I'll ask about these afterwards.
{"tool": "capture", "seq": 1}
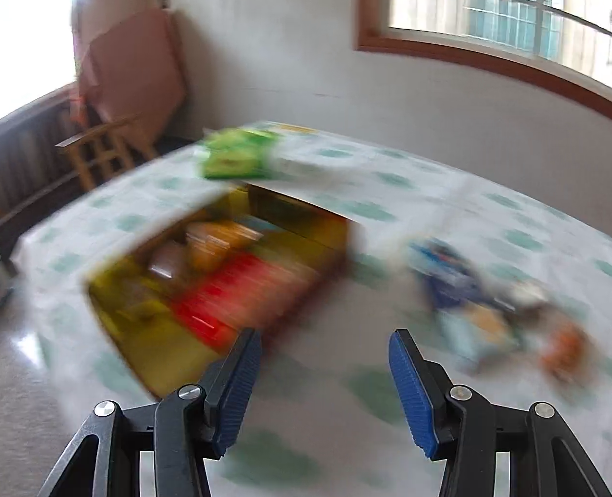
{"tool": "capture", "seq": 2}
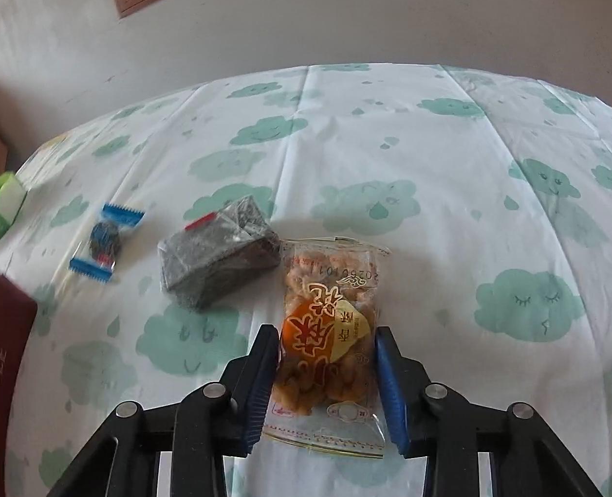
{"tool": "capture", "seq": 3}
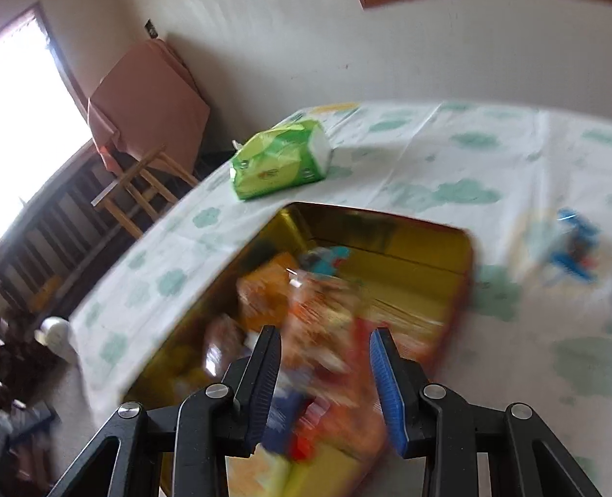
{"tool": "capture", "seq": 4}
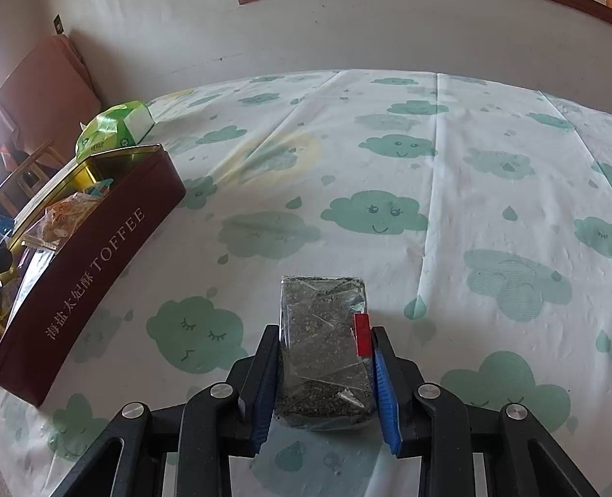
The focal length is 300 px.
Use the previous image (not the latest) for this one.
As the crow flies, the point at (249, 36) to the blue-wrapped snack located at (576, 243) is 1.776 metres.
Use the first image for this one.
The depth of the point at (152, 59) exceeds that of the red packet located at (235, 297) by 1.440 metres.
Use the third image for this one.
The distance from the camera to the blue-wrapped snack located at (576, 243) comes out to 0.154 metres.
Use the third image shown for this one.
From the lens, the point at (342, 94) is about 1.314 metres away.
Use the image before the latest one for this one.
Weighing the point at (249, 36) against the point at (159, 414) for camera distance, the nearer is the point at (159, 414).
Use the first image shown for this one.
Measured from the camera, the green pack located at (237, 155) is 0.484 metres away.
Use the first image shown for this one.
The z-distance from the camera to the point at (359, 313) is 0.272 metres.
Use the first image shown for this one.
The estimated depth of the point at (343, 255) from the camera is 0.267 metres.
